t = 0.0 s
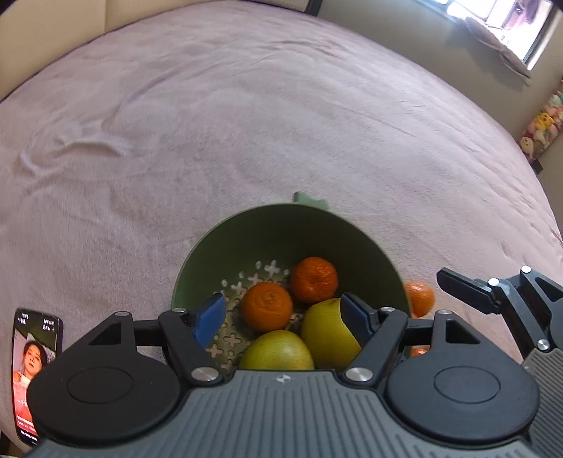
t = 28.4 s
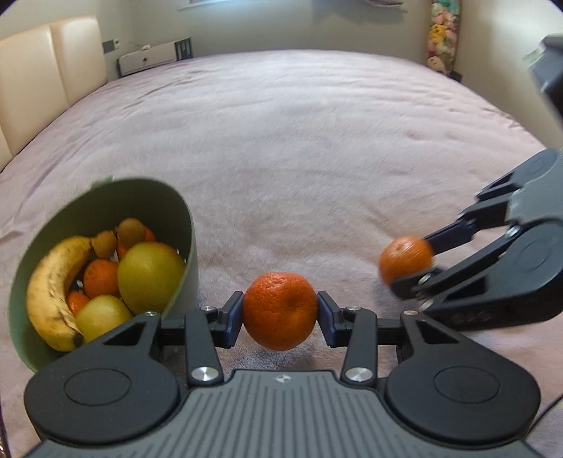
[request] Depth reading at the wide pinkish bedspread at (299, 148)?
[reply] 38.3 cm
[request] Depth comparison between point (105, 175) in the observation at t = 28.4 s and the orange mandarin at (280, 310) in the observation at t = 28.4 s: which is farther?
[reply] point (105, 175) in the observation at t = 28.4 s
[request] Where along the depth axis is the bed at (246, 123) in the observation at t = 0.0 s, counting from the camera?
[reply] 39.4 cm
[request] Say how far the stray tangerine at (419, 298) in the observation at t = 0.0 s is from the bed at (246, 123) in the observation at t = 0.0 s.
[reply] 35.5 cm
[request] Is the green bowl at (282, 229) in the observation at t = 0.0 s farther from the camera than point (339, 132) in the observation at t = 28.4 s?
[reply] no
